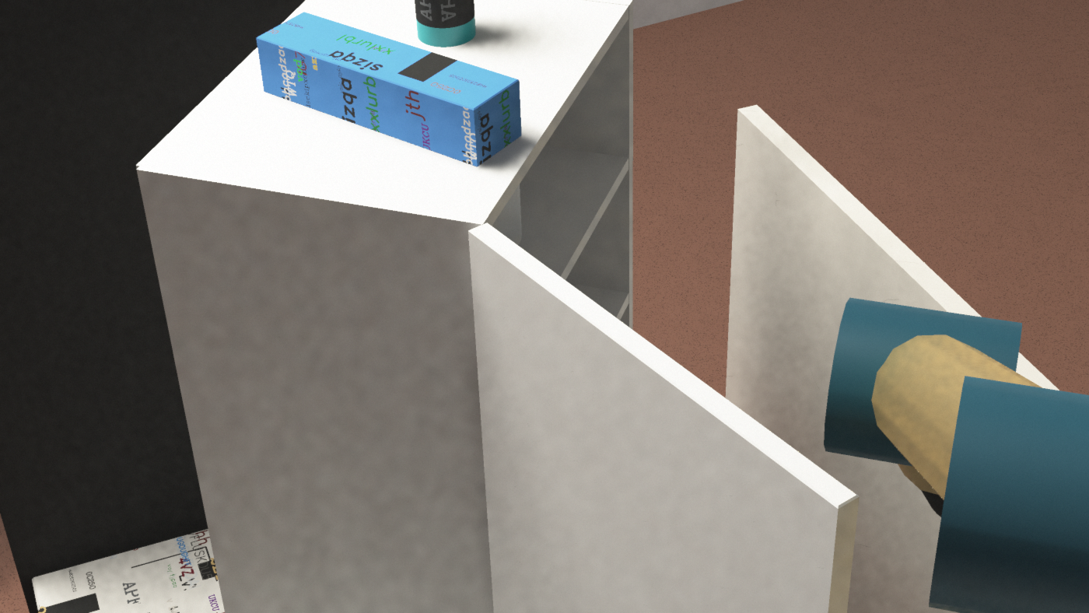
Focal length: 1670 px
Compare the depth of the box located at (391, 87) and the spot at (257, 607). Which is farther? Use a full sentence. Of the box located at (391, 87) and the spot at (257, 607), the more remote from the camera is the spot at (257, 607).
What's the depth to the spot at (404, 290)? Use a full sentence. The camera sees the spot at (404, 290) at a depth of 1050 millimeters.
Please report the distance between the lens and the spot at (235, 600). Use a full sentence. The spot at (235, 600) has a depth from the camera of 1285 millimeters.
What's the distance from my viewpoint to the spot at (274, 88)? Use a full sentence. The spot at (274, 88) is at a depth of 1137 millimeters.
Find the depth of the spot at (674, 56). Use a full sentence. Relative to the camera, the spot at (674, 56) sits at a depth of 3644 millimeters.
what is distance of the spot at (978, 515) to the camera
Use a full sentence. The spot at (978, 515) appears at a camera distance of 662 millimeters.
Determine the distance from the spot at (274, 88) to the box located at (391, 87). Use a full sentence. From the spot at (274, 88) to the box located at (391, 87) it is 113 millimeters.
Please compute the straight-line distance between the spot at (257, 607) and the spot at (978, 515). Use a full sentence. The spot at (257, 607) and the spot at (978, 515) sit about 748 millimeters from each other.
